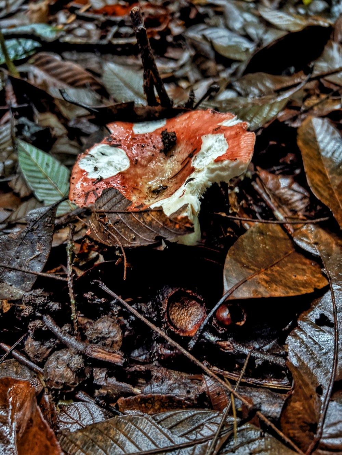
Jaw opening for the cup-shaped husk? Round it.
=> It measures about 2 centimeters.
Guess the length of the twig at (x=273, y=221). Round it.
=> It comes to about 5 centimeters.
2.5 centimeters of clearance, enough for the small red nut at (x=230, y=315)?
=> Yes
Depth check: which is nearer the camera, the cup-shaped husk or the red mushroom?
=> The cup-shaped husk is closer to the camera.
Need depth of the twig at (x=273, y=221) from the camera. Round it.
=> The twig at (x=273, y=221) sits about 18 centimeters away.
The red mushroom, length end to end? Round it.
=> About 9 centimeters, I think.
